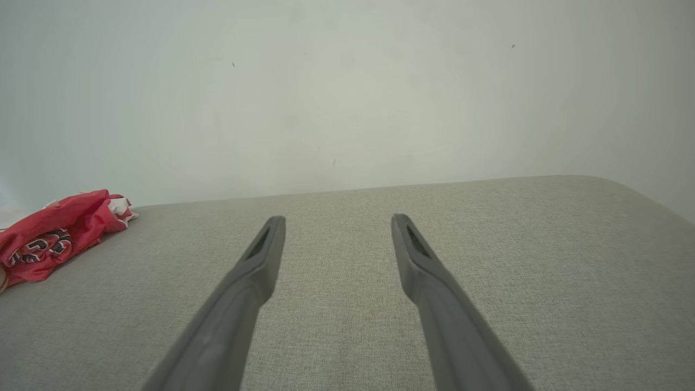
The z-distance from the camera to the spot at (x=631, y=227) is 28.8 centimeters.
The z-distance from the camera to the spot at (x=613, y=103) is 51.1 centimeters.
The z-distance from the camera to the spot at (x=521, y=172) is 59.9 centimeters.
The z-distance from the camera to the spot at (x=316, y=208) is 41.8 centimeters.
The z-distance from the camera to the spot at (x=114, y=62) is 59.8 centimeters.
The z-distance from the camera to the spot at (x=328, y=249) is 31.5 centimeters.
